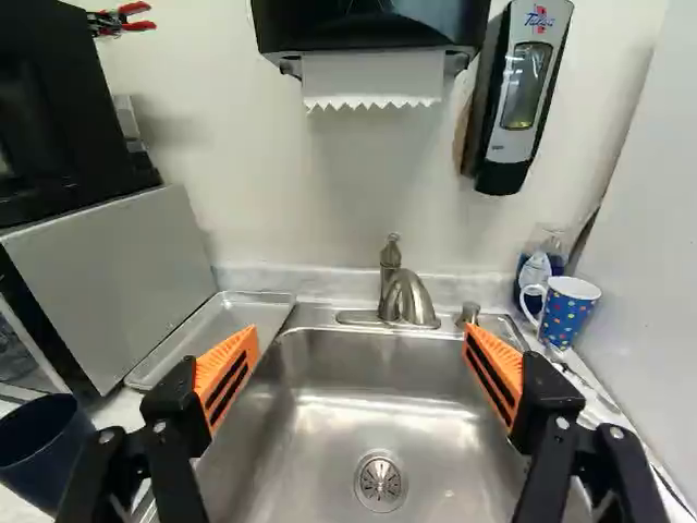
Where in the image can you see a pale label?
(535,270)

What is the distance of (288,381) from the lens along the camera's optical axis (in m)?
0.644

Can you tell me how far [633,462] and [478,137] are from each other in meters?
0.527

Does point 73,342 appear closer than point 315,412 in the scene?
Yes

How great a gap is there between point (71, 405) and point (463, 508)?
64.0 cm

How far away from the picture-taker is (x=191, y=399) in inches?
4.40

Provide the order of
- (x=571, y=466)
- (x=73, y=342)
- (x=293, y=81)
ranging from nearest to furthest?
(x=571, y=466)
(x=73, y=342)
(x=293, y=81)

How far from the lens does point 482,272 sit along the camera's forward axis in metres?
0.681

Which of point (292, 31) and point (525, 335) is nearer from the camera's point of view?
point (292, 31)

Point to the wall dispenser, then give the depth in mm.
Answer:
(525, 93), 420 mm

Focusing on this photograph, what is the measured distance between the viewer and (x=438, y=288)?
2.265 feet

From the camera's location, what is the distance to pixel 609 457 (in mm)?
91

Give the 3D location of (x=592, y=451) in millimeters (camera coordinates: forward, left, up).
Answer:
(99, -93, -71)

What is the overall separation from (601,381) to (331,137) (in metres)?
0.748

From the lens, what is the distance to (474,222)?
2.060 ft

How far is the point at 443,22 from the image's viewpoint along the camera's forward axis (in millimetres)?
305

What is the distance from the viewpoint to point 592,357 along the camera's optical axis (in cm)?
53.9

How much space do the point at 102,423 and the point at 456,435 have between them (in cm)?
69.5

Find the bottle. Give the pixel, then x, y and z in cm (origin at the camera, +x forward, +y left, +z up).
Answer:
[552, 243], at (58.3, -44.0, 6.5)

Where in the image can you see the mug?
(566, 313)

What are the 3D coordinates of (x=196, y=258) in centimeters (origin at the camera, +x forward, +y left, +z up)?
(64.2, 40.3, 3.4)
